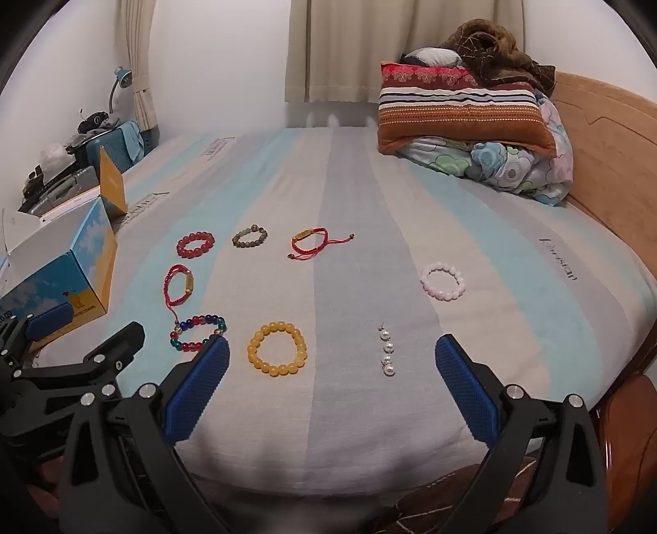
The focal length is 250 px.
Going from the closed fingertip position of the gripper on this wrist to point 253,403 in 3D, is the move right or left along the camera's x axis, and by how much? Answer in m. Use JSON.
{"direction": "left", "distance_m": 0.079}

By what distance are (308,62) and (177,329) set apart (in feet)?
3.901

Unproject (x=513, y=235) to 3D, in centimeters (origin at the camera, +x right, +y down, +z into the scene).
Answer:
(39.1, -7.3, 45.6)

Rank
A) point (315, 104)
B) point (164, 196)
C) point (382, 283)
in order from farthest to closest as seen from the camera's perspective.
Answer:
1. point (315, 104)
2. point (164, 196)
3. point (382, 283)

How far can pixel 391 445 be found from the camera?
18.0cm

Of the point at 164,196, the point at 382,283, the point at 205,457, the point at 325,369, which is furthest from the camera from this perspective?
the point at 164,196

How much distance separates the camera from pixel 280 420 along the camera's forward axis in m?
0.197

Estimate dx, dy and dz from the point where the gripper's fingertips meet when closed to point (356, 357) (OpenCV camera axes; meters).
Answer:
(0.020, 0.057, 0.123)

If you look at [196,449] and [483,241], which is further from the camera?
[483,241]

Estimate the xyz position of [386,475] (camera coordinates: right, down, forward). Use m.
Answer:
(0.043, 0.177, 0.159)

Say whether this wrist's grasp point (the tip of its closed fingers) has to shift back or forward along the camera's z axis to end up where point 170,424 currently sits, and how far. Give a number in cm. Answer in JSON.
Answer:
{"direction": "back", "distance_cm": 7.6}

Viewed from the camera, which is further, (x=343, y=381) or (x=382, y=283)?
(x=382, y=283)

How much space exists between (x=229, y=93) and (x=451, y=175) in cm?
115.5

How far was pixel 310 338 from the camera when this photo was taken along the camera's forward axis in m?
0.268

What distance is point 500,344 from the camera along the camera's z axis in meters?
0.256

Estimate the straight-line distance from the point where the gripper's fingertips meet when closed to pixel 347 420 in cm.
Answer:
12.4

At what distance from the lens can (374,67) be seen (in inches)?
35.25

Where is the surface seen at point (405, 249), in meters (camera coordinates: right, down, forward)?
(0.112, -0.030, 0.398)

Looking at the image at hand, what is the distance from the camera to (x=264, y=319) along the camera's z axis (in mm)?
285

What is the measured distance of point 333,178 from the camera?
672 mm

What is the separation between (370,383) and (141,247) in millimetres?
473

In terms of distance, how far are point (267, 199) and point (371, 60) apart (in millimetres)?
922

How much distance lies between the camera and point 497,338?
0.263m

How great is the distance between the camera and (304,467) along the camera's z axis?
164mm

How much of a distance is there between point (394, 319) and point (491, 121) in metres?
0.749

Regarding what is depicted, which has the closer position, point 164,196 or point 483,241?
point 483,241

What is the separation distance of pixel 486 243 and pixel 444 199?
0.213 metres
